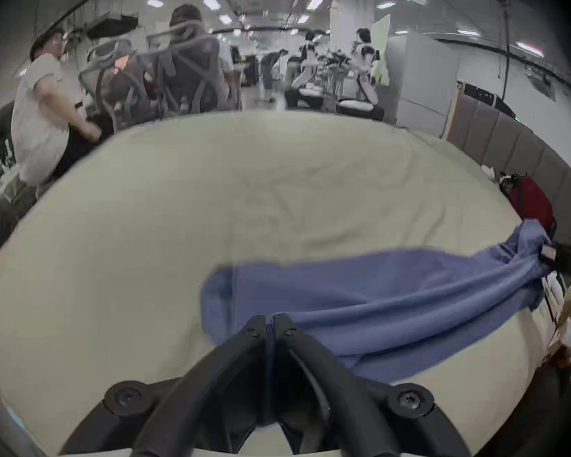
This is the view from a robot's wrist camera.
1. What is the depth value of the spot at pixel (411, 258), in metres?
0.212 metres.
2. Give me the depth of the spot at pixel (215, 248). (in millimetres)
230 millimetres.
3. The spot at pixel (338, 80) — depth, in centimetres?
299.6 centimetres.
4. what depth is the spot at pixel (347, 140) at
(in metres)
0.566 metres.
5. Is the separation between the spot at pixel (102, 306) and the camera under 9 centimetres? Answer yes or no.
No.
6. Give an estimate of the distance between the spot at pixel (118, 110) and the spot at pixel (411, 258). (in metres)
1.748 metres.
